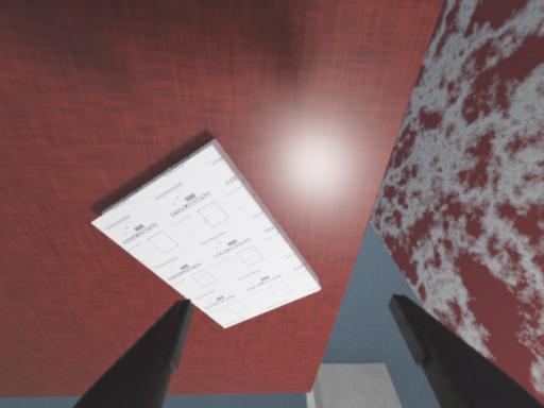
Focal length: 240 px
The camera depth at the spot at pixel [305, 19] is one hundred sixty-three millimetres.
Aligning the TCP with the book requires a shift to the left.
The gap from the gripper tips to the spot at pixel [397, 36] is around one hundred ninety millimetres.
